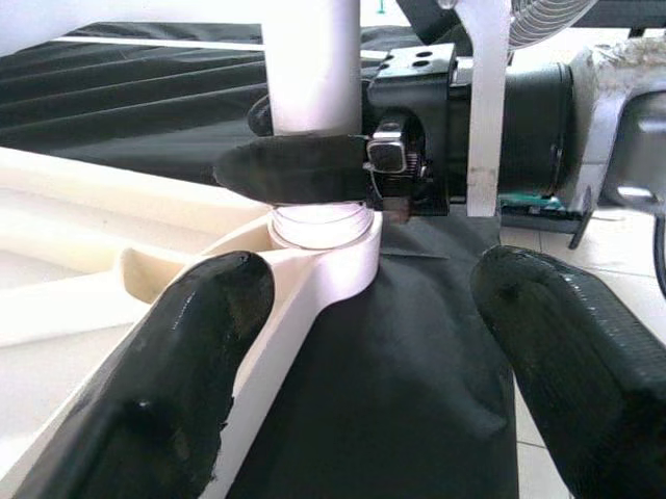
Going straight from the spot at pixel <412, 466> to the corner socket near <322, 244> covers 4.1 inches.
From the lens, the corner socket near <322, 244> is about 8.1 inches away.
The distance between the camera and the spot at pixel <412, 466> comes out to 6.6 inches.
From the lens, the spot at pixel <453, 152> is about 5.6 inches away.
